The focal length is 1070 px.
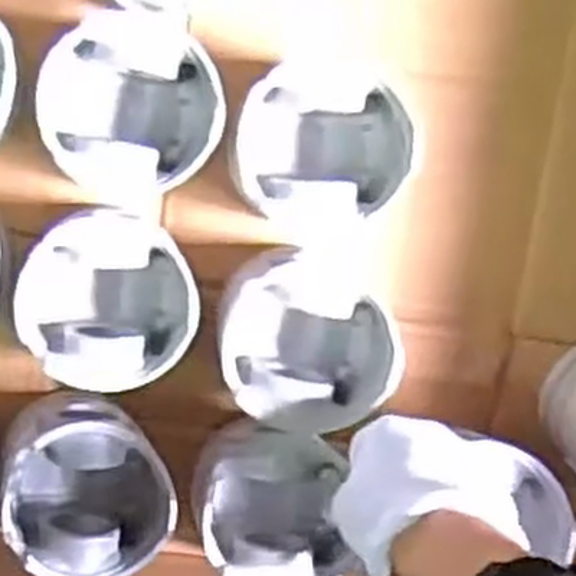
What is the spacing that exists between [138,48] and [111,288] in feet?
0.451

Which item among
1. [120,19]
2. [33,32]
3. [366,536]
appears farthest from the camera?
[33,32]

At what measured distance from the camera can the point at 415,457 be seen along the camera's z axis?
51.4 cm

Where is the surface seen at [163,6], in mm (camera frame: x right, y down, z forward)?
(-65, -146, 554)

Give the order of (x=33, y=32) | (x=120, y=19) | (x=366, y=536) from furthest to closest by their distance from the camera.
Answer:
(x=33, y=32) > (x=120, y=19) > (x=366, y=536)

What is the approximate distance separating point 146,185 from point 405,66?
16.6 cm

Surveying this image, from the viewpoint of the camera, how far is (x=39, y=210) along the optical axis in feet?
2.065

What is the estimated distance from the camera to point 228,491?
0.628 metres

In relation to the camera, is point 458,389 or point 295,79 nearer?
point 295,79

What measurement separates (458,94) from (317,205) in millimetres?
120

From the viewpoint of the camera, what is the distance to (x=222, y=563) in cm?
58.6

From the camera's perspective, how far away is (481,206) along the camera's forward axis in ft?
2.126

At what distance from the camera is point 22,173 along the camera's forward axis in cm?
61.3

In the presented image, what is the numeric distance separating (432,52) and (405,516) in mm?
276

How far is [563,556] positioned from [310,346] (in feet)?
0.589

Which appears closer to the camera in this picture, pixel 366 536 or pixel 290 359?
pixel 366 536

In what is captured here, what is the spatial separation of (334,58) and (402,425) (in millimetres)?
207

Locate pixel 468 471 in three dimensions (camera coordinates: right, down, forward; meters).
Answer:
(0.088, 0.090, 0.530)

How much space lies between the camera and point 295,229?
633 millimetres

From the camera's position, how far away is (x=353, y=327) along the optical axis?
24.18 inches

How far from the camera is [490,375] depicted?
0.665 metres

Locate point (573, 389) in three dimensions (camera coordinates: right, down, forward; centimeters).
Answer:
(16.8, 6.0, 64.9)
